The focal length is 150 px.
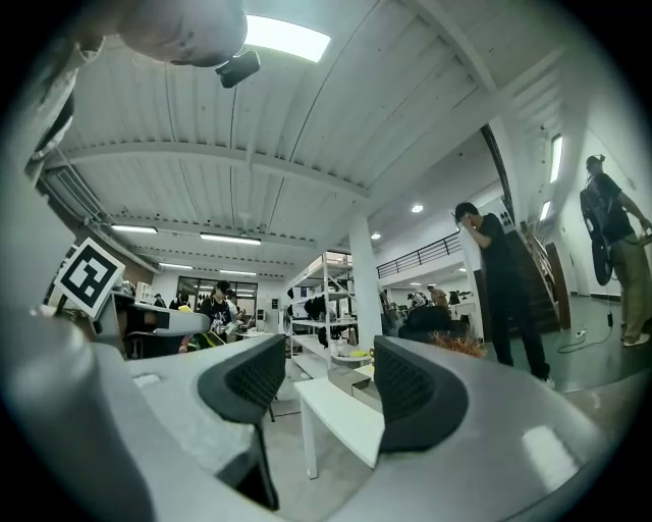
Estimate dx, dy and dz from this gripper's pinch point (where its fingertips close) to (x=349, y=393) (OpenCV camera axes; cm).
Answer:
(11.6, 55.9, 47.7)

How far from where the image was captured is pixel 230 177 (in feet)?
5.825

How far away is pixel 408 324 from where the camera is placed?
1.097m

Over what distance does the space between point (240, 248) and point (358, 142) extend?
3.709 metres

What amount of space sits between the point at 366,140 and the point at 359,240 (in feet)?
4.364

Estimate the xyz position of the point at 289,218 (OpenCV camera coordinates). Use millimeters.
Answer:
(-693, -804, 2835)

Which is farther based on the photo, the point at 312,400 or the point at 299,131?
the point at 299,131

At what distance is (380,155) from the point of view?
1.631 meters

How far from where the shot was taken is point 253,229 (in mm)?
3084

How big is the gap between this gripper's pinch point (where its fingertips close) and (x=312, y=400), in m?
0.722

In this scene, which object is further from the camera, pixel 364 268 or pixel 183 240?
pixel 183 240

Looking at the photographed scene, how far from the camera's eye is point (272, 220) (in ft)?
9.308

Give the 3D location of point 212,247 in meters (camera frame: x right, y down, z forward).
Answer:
(-3.103, -0.376, 3.648)

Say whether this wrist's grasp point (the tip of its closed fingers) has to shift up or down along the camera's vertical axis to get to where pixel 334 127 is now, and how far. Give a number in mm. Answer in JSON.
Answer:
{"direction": "up", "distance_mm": 1431}

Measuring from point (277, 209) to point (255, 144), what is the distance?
1.222 m

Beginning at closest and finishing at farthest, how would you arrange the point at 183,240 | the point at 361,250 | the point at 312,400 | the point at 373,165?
the point at 312,400, the point at 373,165, the point at 361,250, the point at 183,240

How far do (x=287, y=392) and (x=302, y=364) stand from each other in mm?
917

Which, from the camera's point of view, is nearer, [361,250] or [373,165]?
[373,165]

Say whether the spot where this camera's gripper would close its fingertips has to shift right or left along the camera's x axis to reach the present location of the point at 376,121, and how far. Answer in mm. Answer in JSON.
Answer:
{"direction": "right", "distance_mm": 522}

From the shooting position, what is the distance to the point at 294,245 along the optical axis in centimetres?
351.5

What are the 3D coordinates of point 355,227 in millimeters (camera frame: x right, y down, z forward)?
(459, -530, 2411)

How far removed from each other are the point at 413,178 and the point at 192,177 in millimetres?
2948

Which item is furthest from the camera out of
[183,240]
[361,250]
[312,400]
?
[183,240]

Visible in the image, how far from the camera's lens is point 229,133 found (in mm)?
1197

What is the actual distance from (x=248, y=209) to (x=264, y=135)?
1409mm

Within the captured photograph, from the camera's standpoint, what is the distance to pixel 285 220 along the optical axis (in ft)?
9.461

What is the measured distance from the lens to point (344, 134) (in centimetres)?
137.5
